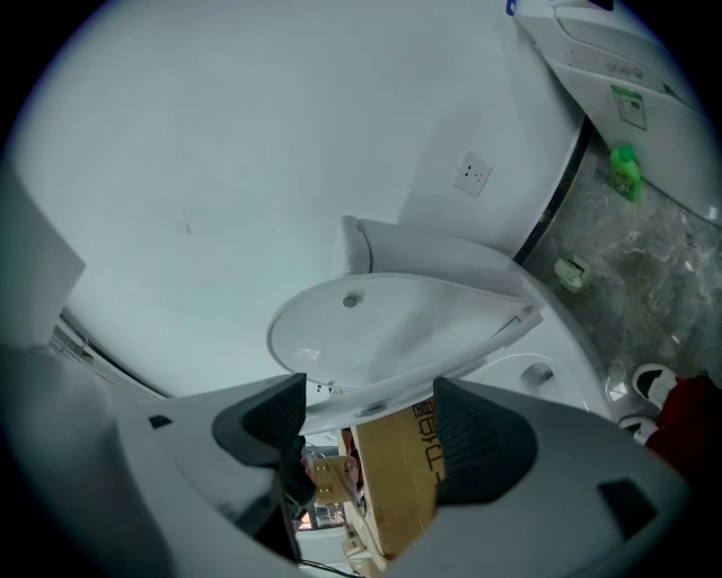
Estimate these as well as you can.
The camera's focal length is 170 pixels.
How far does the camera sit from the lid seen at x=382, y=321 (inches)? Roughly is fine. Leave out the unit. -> 8
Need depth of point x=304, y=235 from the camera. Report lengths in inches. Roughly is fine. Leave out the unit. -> 13
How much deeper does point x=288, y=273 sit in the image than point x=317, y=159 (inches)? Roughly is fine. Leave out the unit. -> 6
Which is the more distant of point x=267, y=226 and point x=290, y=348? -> point x=267, y=226
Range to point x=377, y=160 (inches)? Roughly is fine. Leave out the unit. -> 10
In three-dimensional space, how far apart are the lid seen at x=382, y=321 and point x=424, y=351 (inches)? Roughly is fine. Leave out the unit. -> 5
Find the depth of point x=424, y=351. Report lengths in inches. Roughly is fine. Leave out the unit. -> 11
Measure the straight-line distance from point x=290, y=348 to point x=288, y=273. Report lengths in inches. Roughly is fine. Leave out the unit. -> 9
